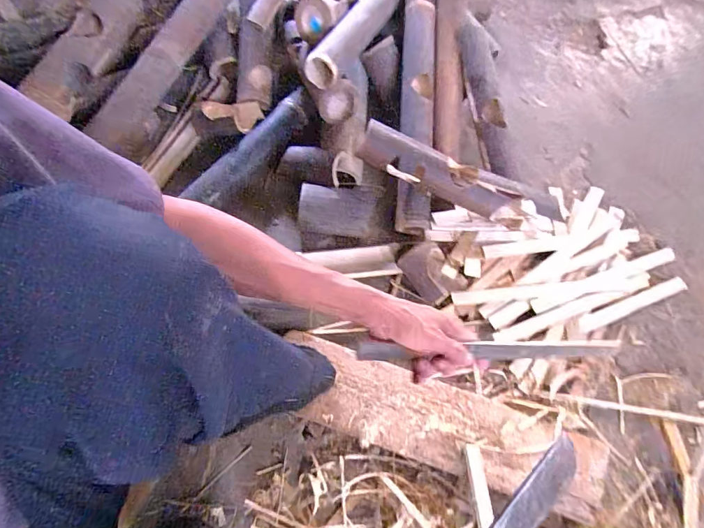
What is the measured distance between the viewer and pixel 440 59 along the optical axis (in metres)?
0.82

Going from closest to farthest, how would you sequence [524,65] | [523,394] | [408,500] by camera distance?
[408,500]
[523,394]
[524,65]

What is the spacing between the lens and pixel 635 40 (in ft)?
3.44

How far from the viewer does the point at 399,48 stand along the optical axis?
83.3 centimetres

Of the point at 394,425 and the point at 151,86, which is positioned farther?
the point at 151,86

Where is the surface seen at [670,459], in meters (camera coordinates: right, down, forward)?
(0.494, 0.303, 0.636)

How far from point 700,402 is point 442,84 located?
73.5cm

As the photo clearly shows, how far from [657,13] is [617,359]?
3.127 ft

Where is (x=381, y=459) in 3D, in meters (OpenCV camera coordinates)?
(0.045, 0.300, 0.623)

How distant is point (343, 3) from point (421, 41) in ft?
0.54

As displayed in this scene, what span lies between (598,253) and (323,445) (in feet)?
2.00

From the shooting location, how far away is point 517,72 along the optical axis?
984 millimetres

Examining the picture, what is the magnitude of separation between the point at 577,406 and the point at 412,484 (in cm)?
30.2

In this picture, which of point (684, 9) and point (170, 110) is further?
point (684, 9)

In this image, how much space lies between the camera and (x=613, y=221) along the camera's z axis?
805 millimetres

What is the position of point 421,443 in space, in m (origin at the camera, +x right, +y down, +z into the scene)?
(0.102, 0.264, 0.599)

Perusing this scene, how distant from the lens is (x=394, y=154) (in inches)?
28.54

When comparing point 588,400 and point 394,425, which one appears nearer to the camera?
point 394,425

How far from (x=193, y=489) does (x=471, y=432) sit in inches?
16.56

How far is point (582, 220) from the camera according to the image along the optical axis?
2.658 ft

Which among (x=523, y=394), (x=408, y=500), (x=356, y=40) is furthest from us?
(x=356, y=40)

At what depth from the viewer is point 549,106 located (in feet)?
3.13

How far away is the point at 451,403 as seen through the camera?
62.3 cm
